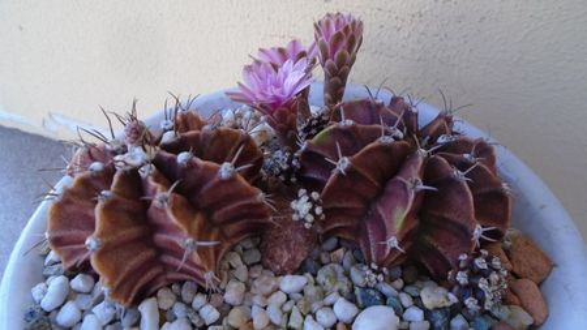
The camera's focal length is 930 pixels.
**Question:** camera to the spot at (333, 72) distance pls
**Answer:** about 337 millimetres

**Question:** Depth reading at the white pebble at (55, 294)?
**Answer:** about 320 millimetres

**Question:** What's the as-the-crow-flies distance from the brown pebble at (528, 260) to the white pebble at (55, 294)?
**Answer:** about 167 millimetres

**Question:** depth of the brown pebble at (528, 260)
**Answer:** about 334 millimetres

**Question:** What is the depth value of the pebble at (531, 299)?
**Answer:** about 325 millimetres

**Question:** Estimate the camera's range to the spot at (251, 281).
**Answer:** about 323 millimetres

**Question:** If I'm looking through this camera, how far away is the spot at (285, 108)?
**Answer:** about 324 millimetres

**Question:** What's the distance to the spot at (345, 107) from the camera position?
**Answer:** about 327 millimetres

